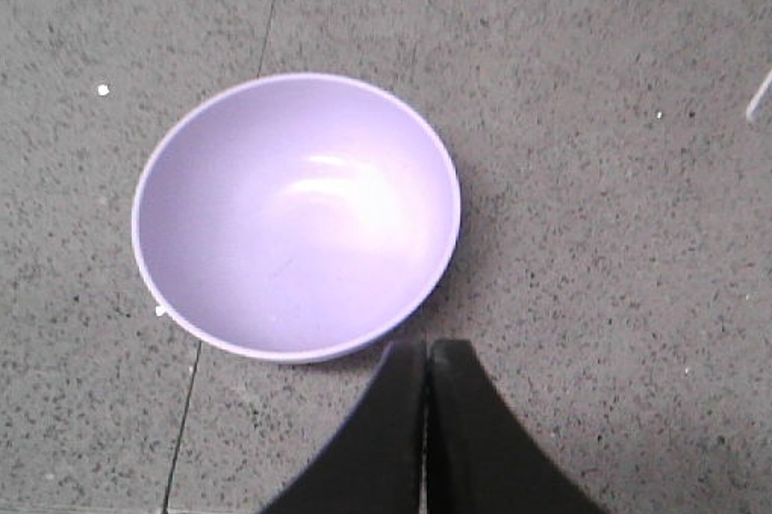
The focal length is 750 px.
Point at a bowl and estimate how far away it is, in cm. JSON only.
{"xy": [298, 206], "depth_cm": 35.9}
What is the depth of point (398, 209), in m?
0.35
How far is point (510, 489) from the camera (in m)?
0.08
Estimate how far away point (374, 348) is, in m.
0.34
